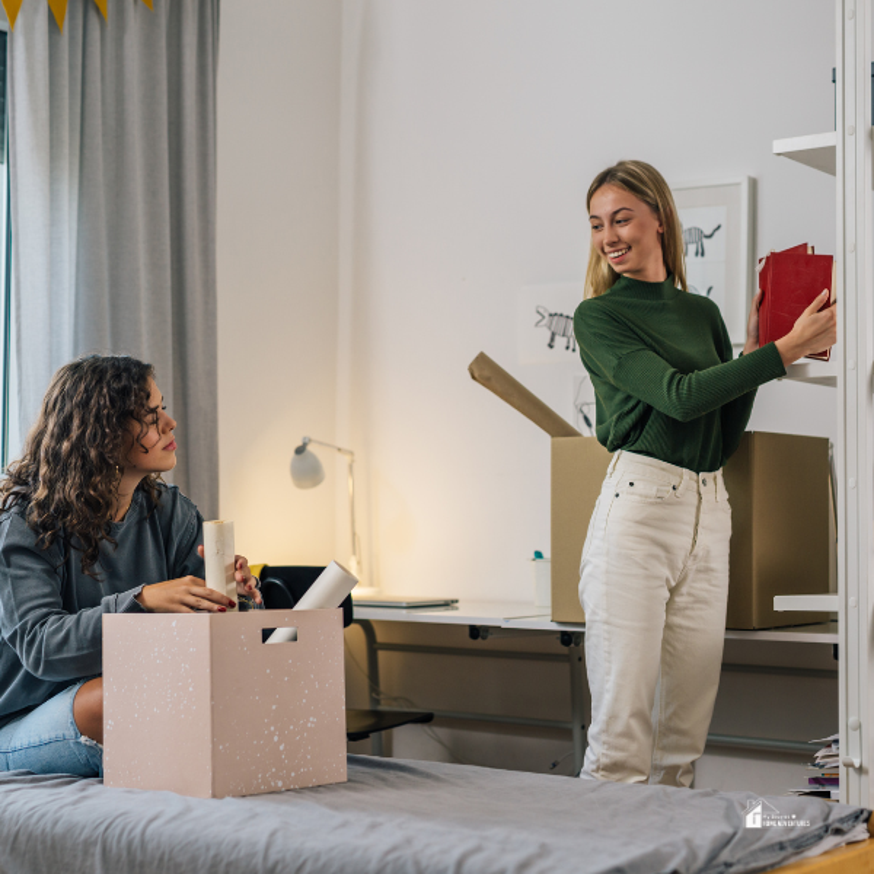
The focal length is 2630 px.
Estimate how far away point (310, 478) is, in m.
7.01
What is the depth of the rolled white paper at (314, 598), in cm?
491.1
